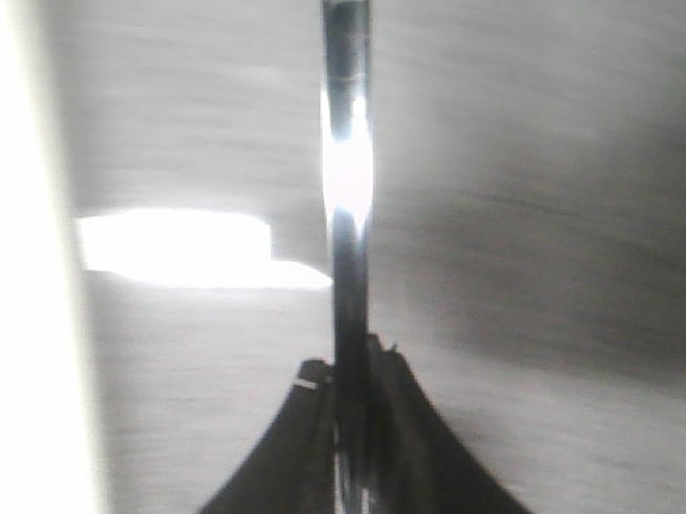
Query: How far back from the lens is the spot at pixel (531, 474)?
Result: ~6.7 in.
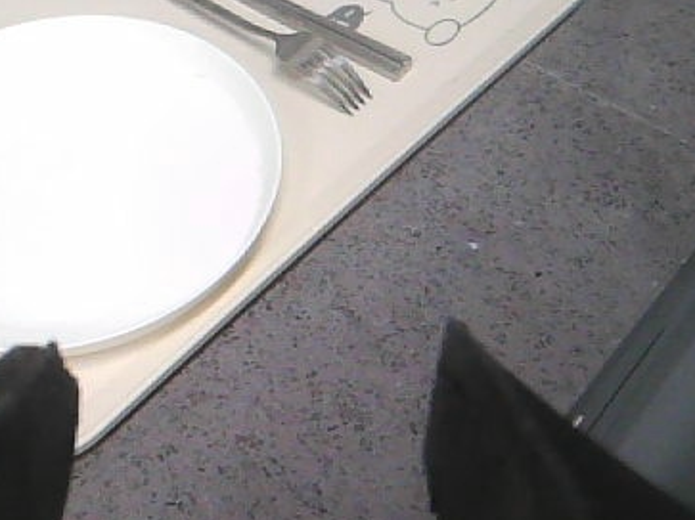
Query: How far back from the lens is the spot at pixel (642, 92)?
Result: ~17.4 in.
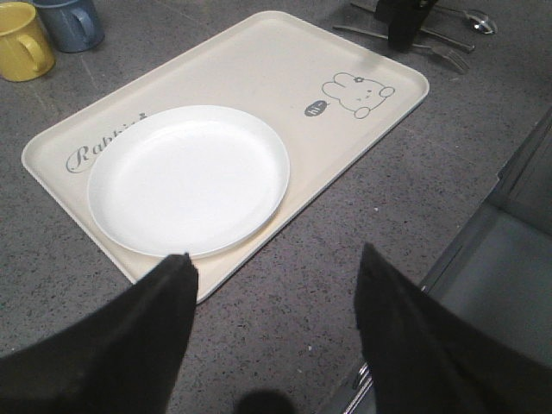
Query: How far back from the lens is the spot at pixel (501, 266)?
Result: ~47.5 in.
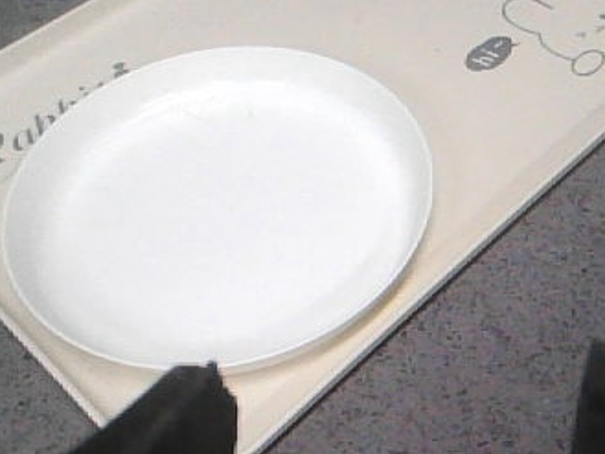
Query: How far back from the lens is the spot at pixel (52, 346)?
Result: ~14.7 in.
